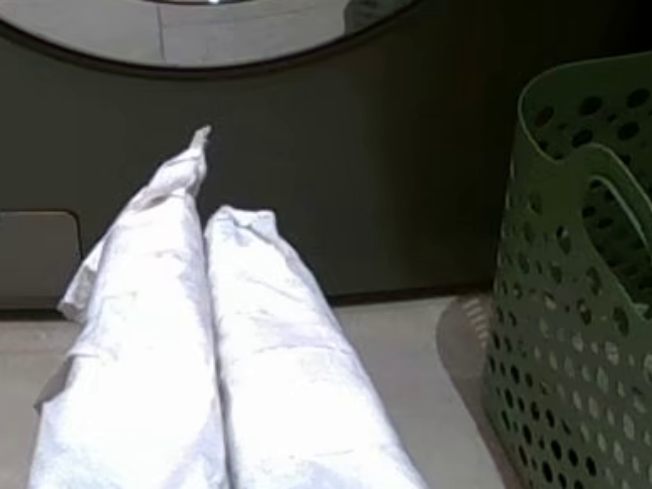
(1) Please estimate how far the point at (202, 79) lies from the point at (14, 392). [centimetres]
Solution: About 34 cm
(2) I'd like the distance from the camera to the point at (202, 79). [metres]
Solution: About 0.87 m
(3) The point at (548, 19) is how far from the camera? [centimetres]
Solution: About 90 cm
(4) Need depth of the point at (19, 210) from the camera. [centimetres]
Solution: About 93 cm
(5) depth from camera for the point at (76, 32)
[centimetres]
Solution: About 81 cm
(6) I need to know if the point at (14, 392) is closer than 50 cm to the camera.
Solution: No
